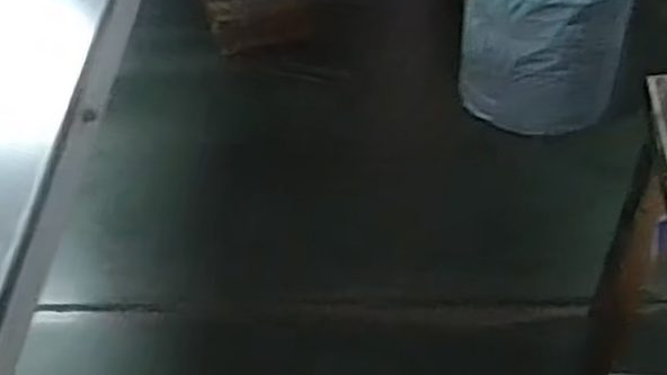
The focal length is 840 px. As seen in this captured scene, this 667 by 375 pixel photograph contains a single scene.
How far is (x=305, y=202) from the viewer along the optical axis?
230.6 centimetres

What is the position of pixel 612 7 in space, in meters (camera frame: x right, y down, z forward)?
(0.542, -0.351, 1.604)

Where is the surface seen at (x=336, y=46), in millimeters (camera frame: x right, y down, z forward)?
(9, -376, 2240)

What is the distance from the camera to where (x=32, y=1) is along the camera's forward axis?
83.1 cm

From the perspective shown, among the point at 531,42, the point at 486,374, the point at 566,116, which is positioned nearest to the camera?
the point at 486,374

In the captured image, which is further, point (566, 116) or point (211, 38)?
point (211, 38)

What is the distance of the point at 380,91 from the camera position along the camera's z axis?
7.166 ft

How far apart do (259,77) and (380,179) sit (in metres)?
0.449

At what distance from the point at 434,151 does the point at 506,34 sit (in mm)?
494

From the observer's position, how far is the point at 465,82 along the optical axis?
1.849 metres

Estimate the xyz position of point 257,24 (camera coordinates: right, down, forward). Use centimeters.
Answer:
(-20.5, -44.5, 230.3)

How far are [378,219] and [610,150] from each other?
0.618 metres

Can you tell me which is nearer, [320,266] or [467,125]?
[467,125]

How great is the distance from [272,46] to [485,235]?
777 millimetres

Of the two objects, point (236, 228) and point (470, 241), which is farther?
point (236, 228)

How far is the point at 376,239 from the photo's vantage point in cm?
219.2

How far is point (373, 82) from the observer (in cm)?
219.6

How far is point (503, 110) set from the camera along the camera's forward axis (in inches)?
71.00

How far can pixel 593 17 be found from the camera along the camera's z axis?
5.266 ft

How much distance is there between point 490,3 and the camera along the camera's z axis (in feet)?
5.384

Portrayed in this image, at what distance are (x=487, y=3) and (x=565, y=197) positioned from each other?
555 millimetres

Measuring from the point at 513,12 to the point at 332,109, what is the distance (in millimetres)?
732

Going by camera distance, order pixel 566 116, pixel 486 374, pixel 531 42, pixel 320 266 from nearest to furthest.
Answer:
pixel 486 374
pixel 531 42
pixel 566 116
pixel 320 266
